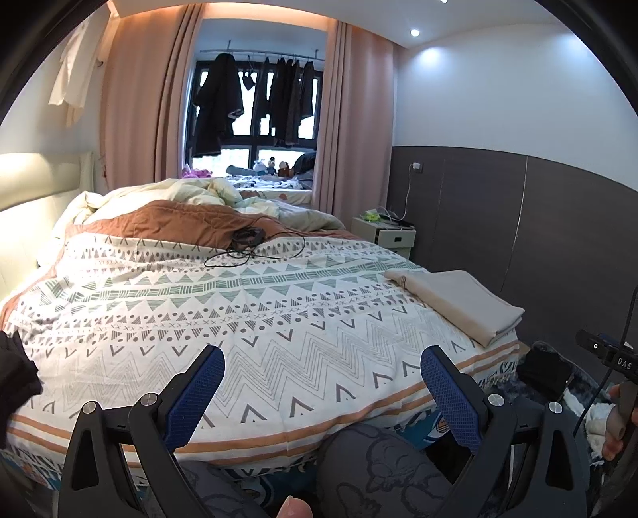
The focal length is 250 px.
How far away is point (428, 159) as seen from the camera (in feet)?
5.865

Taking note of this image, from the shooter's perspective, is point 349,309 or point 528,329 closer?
point 349,309

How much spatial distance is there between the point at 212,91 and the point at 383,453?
7.893 ft

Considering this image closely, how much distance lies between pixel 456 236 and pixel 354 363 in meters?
1.639

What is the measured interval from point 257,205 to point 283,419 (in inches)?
47.28

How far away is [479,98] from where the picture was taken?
118.2 centimetres

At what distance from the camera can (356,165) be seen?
198.4 cm

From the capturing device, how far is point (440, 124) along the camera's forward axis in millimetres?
1594

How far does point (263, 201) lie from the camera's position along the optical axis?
1.357 m

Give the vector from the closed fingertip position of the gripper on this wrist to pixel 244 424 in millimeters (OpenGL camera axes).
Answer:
(-114, -185, -174)

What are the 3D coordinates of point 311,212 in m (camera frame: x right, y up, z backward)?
(-0.061, 0.406, -1.524)

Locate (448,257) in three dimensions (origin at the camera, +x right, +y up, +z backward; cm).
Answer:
(101.5, 14.9, -177.4)

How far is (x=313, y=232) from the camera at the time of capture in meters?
1.385

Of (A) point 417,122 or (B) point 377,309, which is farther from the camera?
(A) point 417,122

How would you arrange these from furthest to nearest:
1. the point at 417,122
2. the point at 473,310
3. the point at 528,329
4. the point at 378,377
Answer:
the point at 417,122, the point at 528,329, the point at 473,310, the point at 378,377

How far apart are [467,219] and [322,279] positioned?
1.380 meters

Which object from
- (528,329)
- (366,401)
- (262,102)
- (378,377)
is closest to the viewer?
(366,401)

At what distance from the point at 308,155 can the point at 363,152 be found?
55.4cm

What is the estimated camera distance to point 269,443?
0.288 m

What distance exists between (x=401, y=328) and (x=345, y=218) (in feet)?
5.542

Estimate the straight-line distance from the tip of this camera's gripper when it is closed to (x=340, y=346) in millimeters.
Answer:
386

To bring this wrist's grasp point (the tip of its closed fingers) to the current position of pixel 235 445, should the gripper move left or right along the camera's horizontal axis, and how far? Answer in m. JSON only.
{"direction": "left", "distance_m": 0.119}

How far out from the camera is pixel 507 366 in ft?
1.903

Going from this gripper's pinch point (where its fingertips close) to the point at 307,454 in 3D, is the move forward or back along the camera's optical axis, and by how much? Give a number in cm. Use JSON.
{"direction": "forward", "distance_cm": 17.4}

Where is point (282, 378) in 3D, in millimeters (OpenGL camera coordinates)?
(-69, -180, -405)

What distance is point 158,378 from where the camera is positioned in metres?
0.347

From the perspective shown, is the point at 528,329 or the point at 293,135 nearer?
the point at 528,329
